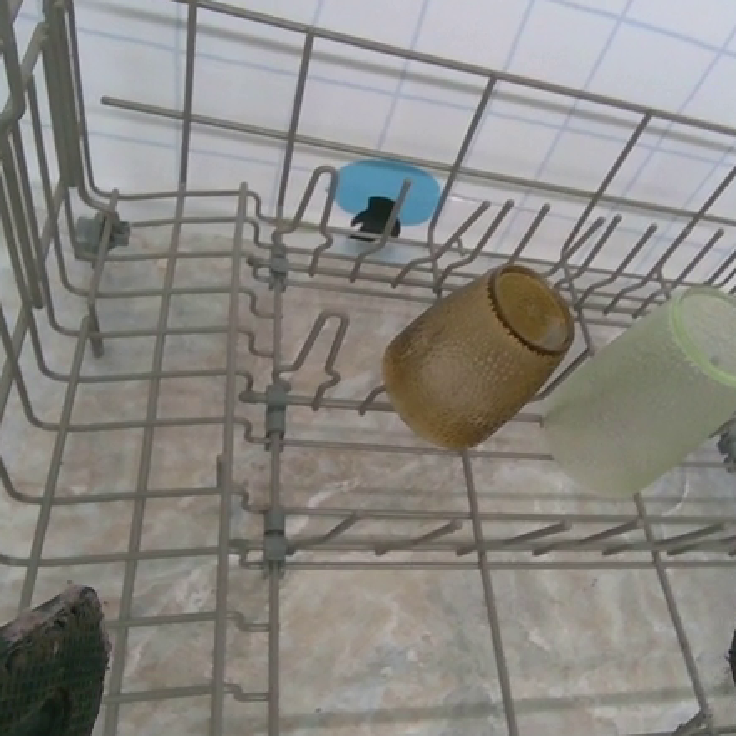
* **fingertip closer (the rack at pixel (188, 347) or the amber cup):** the amber cup
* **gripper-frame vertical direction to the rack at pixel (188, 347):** down
